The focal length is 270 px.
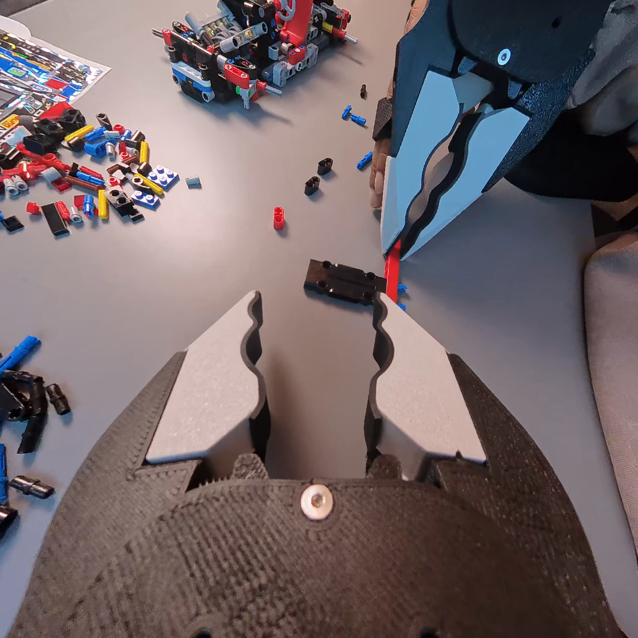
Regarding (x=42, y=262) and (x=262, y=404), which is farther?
(x=42, y=262)

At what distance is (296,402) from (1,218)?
8.35 inches

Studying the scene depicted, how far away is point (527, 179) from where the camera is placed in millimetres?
262

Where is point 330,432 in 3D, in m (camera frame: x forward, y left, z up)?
(0.151, -0.006, -0.064)

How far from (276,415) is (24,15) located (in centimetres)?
42.7

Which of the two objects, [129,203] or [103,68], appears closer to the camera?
[129,203]

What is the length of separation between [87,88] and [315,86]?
0.206 metres

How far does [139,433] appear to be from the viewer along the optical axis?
0.216 ft

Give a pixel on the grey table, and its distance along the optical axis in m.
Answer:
[207,276], 0.176 m

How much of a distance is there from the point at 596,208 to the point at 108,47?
51.3 cm

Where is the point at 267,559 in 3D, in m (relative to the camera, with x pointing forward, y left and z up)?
(0.043, 0.008, -0.039)

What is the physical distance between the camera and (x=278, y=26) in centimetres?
28.2

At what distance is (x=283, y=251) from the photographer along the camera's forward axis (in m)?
0.194

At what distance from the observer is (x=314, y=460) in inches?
5.67

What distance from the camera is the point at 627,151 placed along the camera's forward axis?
0.287 metres

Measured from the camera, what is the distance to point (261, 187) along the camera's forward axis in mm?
214

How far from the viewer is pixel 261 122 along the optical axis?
0.245 metres

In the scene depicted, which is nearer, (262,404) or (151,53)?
(262,404)
